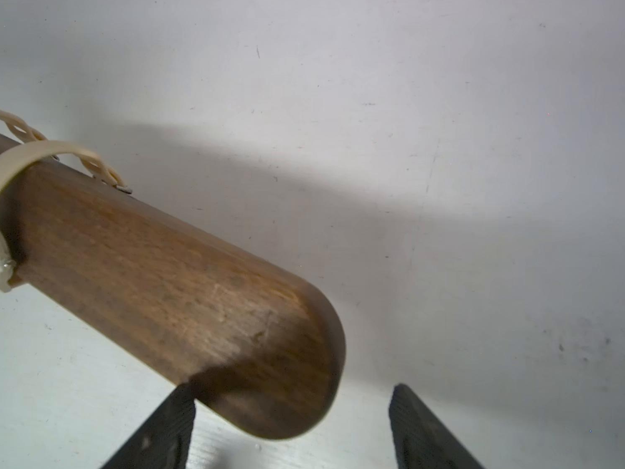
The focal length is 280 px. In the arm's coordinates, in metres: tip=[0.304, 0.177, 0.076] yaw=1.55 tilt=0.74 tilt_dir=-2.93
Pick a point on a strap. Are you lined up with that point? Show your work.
Strap: at (18, 157)
Going straight down, the gripper lands at: (288, 400)
Error right in the picture ≈ -0.115 m
Error up in the picture ≈ 0.086 m
Picture right, in the arm's axes = (cos(yaw), sin(yaw)) = (cos(1.55), sin(1.55)) = (0.021, 1.000)
Picture up, in the arm's axes = (-sin(yaw), cos(yaw)) = (-1.000, 0.021)
Move = error right * picture right + error up * picture up = -0.115 * (0.021, 1.000) + 0.086 * (-1.000, 0.021) = (-0.088, -0.113) m
New position = tip + move = (0.304, 0.177) + (-0.088, -0.113) = (0.216, 0.064) m
Length of the move = sqrt((-0.088)^2 + (-0.113)^2) = 0.143 m
Lined up (within 0.02 m)? 0.143 >= 0.02, so no
